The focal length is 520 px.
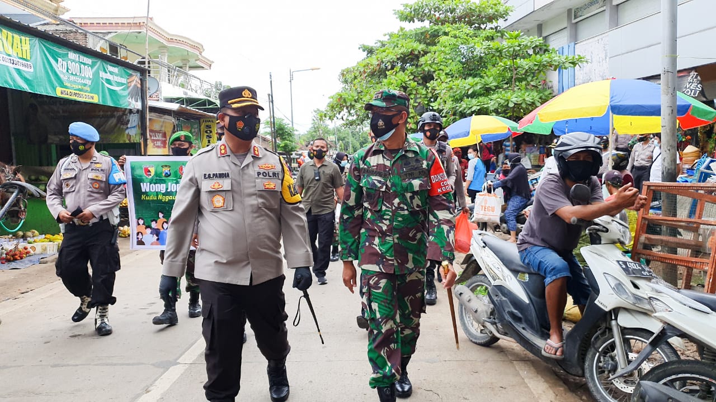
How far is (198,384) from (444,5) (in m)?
17.5

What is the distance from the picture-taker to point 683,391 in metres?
2.60

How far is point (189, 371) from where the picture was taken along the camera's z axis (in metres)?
4.09

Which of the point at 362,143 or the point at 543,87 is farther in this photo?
the point at 362,143

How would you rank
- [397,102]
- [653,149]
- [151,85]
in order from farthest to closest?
1. [151,85]
2. [653,149]
3. [397,102]

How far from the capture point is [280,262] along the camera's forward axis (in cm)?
327

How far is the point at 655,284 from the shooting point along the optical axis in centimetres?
299

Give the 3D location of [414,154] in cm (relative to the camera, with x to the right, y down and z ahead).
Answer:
(37, -30, 337)

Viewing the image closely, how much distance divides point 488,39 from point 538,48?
2711 mm

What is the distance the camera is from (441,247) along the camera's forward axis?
10.8 feet

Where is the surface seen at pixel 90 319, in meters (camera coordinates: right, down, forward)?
(-2.93, 1.30, 5.66)

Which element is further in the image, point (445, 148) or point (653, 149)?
point (653, 149)

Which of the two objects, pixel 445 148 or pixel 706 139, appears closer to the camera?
pixel 445 148

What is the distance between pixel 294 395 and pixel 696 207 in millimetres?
3599

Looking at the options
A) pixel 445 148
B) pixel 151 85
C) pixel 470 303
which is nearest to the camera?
pixel 470 303

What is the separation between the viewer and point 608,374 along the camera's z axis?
10.4 ft

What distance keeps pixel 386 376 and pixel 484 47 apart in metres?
12.3

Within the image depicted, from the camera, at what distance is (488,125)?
10797 mm

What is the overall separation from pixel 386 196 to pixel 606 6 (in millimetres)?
14428

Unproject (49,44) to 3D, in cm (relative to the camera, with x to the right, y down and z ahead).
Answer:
(-560, -285, 937)

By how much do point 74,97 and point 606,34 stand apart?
1361 cm

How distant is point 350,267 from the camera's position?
3.38 m

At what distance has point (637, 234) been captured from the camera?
4.51 meters
